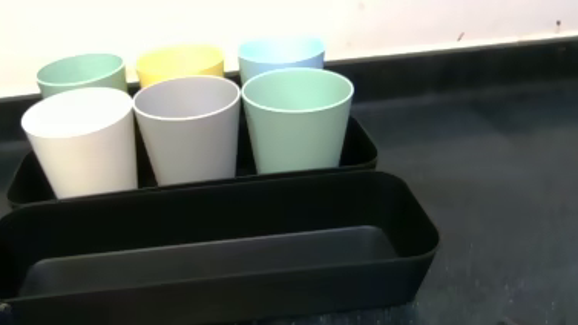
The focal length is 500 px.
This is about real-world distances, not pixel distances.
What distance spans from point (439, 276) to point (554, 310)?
0.062 meters

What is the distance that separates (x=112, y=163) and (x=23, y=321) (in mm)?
116

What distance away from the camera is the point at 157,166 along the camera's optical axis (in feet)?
1.125

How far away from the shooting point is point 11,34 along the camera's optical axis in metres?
0.437

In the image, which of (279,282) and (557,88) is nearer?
(279,282)

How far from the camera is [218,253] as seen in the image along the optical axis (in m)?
0.328

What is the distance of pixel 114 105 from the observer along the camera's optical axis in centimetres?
35.3

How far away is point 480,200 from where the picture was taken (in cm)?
39.1

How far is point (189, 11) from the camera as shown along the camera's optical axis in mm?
459

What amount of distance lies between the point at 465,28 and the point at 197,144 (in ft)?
1.079

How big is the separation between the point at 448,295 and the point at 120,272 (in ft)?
0.673

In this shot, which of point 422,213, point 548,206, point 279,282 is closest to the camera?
point 279,282

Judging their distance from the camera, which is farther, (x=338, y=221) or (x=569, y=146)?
(x=569, y=146)

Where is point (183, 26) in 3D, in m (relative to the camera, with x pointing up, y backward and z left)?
(0.128, -0.466, 0.101)

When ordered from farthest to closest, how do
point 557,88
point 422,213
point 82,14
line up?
1. point 557,88
2. point 82,14
3. point 422,213

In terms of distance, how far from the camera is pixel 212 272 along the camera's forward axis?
315 millimetres

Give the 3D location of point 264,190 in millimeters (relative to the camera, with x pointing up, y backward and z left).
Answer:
(-19, -326, 17)

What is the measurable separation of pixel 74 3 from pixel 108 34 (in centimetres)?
3.9

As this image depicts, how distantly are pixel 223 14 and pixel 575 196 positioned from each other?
0.327 meters

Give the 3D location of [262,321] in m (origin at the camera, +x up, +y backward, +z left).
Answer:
(-0.092, -0.286, 0.016)

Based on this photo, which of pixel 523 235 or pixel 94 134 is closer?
pixel 94 134

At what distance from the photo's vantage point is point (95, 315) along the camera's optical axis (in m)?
0.257

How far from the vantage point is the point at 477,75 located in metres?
0.535
